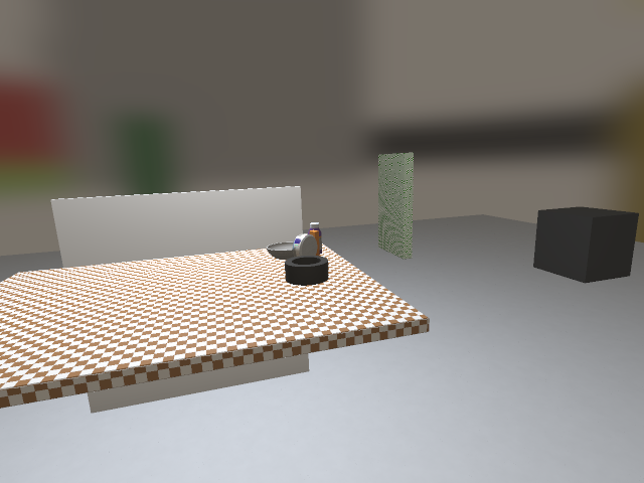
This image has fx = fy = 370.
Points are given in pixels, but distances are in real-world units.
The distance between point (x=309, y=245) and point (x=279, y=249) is 17 centimeters.
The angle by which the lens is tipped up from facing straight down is 78°.
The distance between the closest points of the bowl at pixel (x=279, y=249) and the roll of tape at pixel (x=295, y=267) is 13 centimeters.
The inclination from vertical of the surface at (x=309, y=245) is 0°.
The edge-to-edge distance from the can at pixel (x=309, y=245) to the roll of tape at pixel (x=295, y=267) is 7 centimeters.
